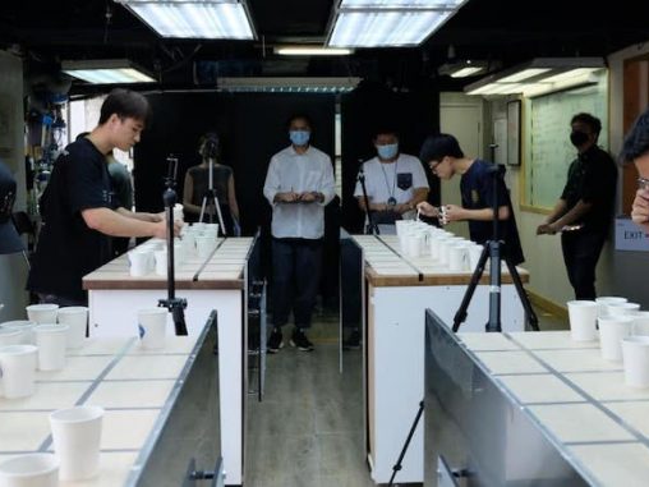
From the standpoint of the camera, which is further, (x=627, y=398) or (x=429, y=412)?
(x=429, y=412)

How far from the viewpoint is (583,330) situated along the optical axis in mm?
2104

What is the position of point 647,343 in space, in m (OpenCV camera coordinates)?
(0.63, 0.20, 1.70)

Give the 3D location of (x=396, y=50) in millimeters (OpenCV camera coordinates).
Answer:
(653, -1745, 7819)

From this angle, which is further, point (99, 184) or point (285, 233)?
point (285, 233)

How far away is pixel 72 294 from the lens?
3.39m

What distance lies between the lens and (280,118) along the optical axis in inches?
316

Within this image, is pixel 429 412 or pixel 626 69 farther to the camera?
pixel 626 69

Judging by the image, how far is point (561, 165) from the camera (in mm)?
7110

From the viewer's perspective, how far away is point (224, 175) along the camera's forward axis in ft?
22.7

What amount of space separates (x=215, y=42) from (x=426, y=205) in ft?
10.8

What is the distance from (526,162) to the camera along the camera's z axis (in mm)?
8040

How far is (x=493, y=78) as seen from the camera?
683 cm

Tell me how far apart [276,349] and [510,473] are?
4510 millimetres

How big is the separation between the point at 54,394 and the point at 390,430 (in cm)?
190

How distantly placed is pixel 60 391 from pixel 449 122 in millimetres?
8392

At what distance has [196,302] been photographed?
3338 mm

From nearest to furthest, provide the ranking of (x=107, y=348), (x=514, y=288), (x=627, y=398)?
(x=627, y=398) → (x=107, y=348) → (x=514, y=288)

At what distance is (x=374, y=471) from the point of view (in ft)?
11.3

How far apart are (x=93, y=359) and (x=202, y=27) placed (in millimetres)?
3109

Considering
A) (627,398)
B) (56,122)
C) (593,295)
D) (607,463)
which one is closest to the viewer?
(607,463)

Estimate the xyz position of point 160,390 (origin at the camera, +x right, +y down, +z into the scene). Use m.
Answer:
(-0.33, 0.29, 1.72)

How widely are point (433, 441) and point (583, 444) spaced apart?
0.87 m
